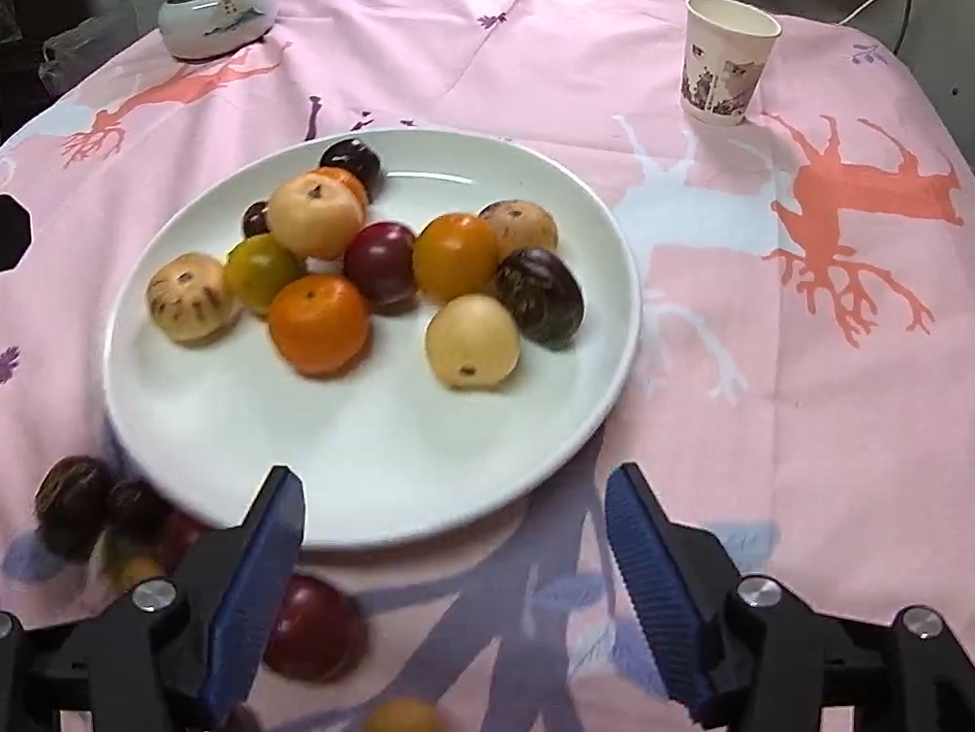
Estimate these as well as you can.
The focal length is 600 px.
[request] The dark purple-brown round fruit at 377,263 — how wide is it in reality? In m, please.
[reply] The width across the dark purple-brown round fruit at 377,263 works out to 0.032 m.
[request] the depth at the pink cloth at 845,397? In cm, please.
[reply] In this image, the depth of the pink cloth at 845,397 is roughly 23.5 cm.
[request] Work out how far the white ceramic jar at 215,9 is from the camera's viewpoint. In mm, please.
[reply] In camera coordinates, the white ceramic jar at 215,9 has a depth of 518 mm.
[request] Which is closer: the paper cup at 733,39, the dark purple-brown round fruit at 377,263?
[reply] Of the dark purple-brown round fruit at 377,263 and the paper cup at 733,39, the one nearer the lens is the dark purple-brown round fruit.
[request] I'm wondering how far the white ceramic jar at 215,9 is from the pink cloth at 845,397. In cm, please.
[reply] The vector from the pink cloth at 845,397 to the white ceramic jar at 215,9 has a length of 63.1 cm.
